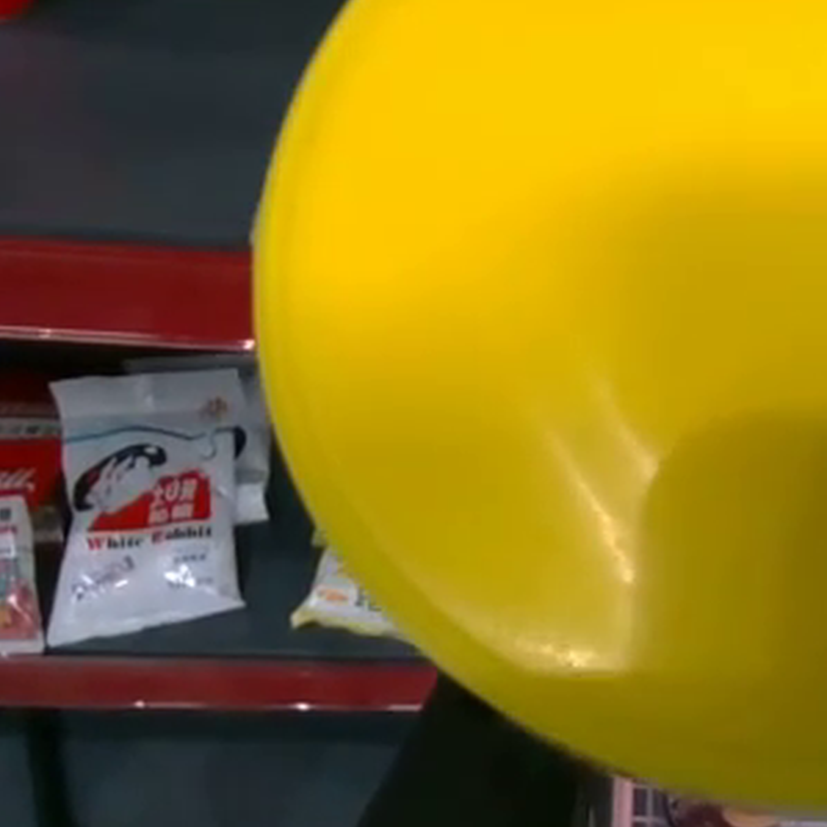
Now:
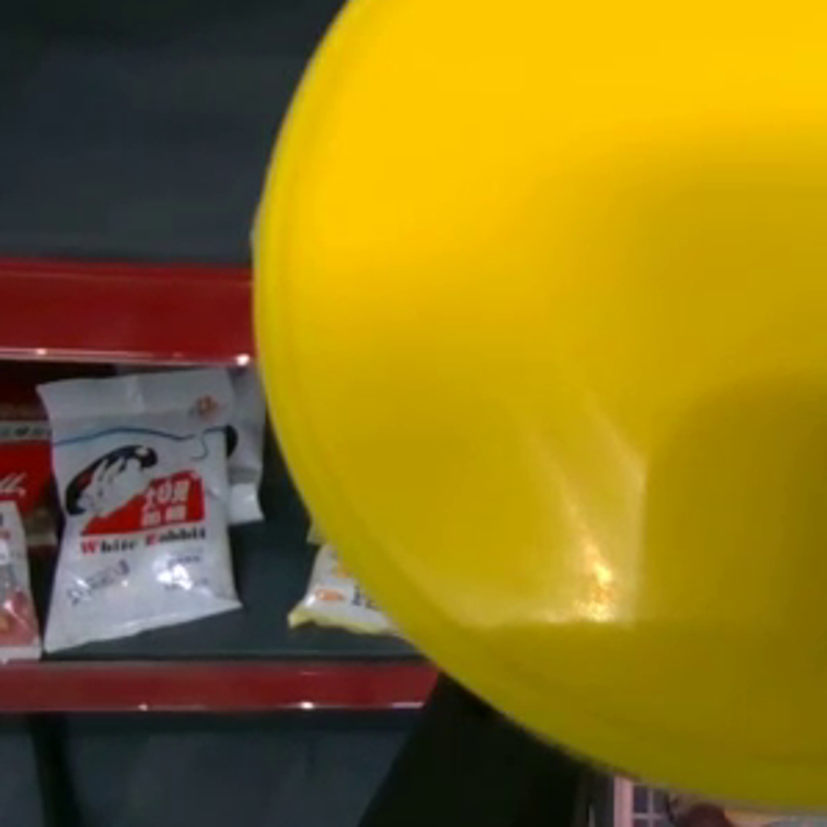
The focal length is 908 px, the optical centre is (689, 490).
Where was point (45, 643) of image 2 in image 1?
[48, 637]
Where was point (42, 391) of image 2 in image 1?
[55, 389]
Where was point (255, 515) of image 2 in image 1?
[261, 516]
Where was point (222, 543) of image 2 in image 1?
[227, 542]
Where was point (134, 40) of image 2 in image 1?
[163, 38]
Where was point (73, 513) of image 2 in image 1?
[80, 509]
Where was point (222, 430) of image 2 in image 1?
[231, 430]
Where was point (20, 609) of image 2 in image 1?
[24, 604]
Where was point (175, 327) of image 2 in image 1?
[196, 311]
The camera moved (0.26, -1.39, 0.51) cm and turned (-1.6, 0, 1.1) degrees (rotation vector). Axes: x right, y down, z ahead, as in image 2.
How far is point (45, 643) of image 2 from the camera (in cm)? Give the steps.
In image 1: (48, 637)
Lens distortion: small
With the camera's turn undone = (48, 637) rotated by (1.6, 0, -1.1) degrees = (53, 623)
Shift in y = 623 − 643 = -20 px
Pixels from centre = 623 − 490 = 133 px
Depth = (focal length × move down − pixels from centre × move ahead) / shift = (908 × (-1.39) − 133 × 0.51) / (-20) = (-1262.12 − 67.83) / (-20) = -1329.95 / (-20) = 66.5 cm
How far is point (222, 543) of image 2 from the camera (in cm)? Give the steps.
In image 1: (227, 542)
Lens distortion: small
With the camera's turn undone = (227, 542) rotated by (1.6, 0, -1.1) degrees = (228, 525)
Shift in y = 525 − 543 = -18 px
Pixels from centre = 525 − 490 = 35 px
Depth = (focal length × move down − pixels from centre × move ahead) / shift = (908 × (-1.39) − 35 × 0.51) / (-18) = (-1262.12 − 17.85) / (-18) = -1279.97 / (-18) = 71.1 cm
